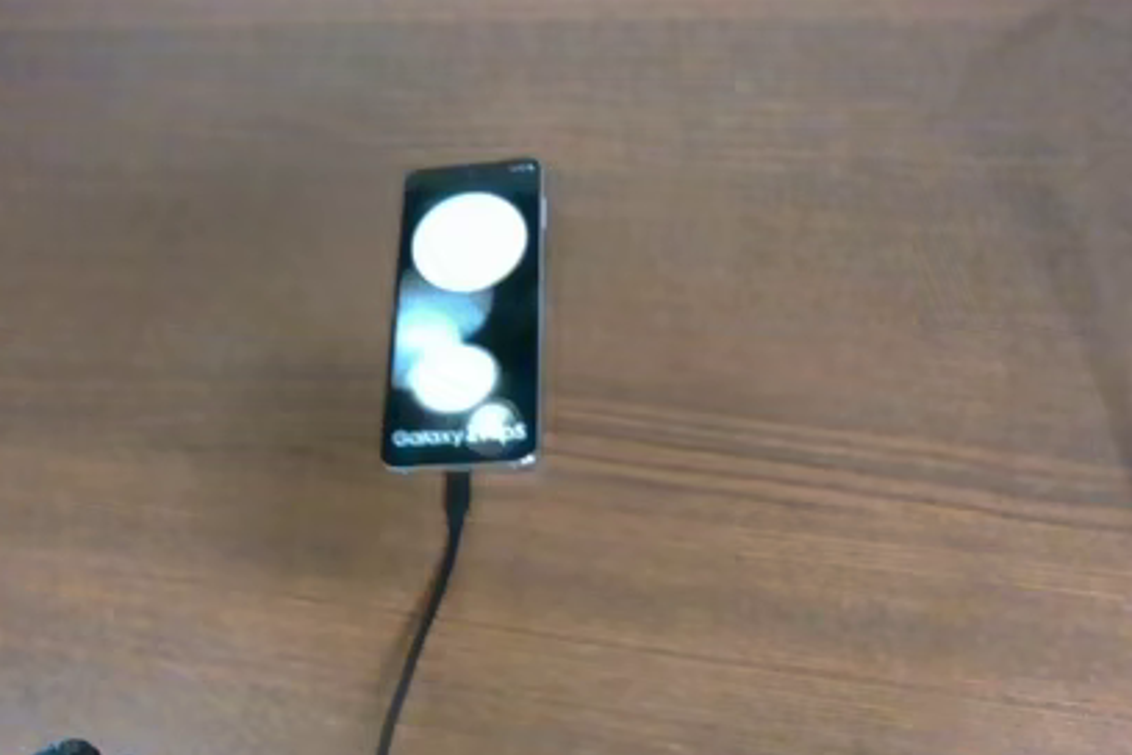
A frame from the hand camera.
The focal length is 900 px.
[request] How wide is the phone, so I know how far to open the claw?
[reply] about 7.1 centimeters
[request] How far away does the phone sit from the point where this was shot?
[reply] about 42.3 centimeters
